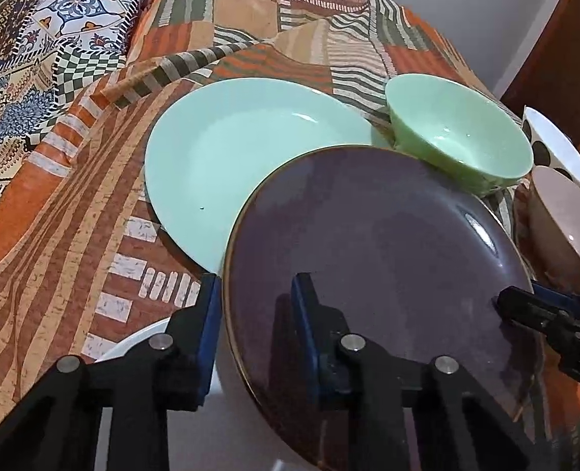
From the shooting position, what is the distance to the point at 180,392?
0.065 m

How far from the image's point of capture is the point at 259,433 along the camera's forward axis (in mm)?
123

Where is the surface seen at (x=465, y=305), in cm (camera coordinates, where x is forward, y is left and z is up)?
(15.8, -10.2, -4.2)

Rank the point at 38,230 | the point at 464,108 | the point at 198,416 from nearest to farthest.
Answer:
the point at 198,416 < the point at 38,230 < the point at 464,108

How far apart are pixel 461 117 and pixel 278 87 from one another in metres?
0.181

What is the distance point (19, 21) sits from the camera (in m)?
0.277

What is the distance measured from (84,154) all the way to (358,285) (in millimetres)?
245

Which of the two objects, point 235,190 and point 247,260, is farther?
point 235,190

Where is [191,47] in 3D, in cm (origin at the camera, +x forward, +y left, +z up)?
(33.5, 12.4, 24.0)

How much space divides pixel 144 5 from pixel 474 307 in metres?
0.613

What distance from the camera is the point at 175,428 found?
0.116m

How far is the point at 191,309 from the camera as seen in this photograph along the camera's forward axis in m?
0.094

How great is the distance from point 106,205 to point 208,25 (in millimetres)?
351

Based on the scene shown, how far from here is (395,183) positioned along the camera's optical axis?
0.607 feet

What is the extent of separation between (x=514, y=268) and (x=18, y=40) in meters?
0.667

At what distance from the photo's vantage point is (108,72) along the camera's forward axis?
31.2 cm

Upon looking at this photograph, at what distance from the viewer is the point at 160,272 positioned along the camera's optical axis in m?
0.155

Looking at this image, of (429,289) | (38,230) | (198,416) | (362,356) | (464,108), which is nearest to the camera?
(362,356)

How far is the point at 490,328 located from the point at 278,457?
5.19 inches

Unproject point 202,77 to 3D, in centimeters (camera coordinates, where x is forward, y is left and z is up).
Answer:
(24.7, 7.7, 14.2)

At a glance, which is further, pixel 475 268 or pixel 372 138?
pixel 372 138

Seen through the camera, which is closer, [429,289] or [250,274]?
[250,274]

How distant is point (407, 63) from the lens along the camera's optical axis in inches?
15.19
